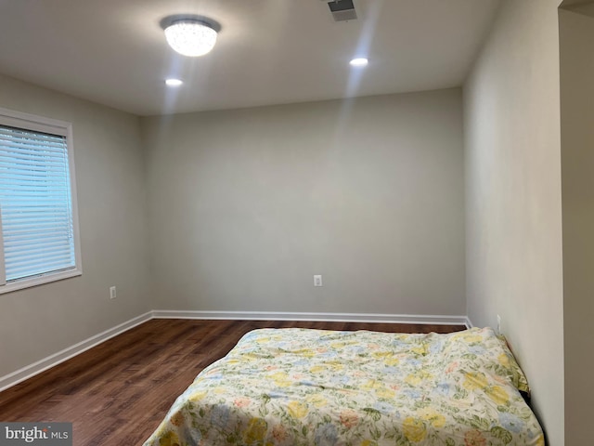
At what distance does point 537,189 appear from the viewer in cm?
178

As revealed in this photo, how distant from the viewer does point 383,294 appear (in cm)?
450

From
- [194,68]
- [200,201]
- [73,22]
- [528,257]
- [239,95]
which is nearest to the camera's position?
[528,257]

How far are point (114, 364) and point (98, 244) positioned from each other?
125cm

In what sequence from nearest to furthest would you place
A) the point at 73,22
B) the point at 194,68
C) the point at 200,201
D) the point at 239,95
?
1. the point at 73,22
2. the point at 194,68
3. the point at 239,95
4. the point at 200,201

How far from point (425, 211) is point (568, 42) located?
294 centimetres

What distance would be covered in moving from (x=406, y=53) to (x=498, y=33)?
76cm

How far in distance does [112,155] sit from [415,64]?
123 inches

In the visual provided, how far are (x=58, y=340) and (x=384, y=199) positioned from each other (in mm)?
3294

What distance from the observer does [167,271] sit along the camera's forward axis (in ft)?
16.5

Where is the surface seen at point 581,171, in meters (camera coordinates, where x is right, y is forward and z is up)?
(0.97, 1.46, 0.17)

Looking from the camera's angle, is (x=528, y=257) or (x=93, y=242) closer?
(x=528, y=257)

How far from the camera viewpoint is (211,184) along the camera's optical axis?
4.84 meters

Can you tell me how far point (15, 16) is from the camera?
230 centimetres

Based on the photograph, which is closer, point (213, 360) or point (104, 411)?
point (104, 411)

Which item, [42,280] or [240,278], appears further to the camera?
[240,278]

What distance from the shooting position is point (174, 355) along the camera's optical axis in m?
3.77

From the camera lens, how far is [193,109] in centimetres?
470

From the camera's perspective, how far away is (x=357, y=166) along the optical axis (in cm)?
446

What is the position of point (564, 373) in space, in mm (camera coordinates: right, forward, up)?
(934, 1497, -523)

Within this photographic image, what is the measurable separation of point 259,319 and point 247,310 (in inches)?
6.6

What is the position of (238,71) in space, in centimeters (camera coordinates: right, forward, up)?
(-47, 339, 120)

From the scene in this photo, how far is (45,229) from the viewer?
12.1ft
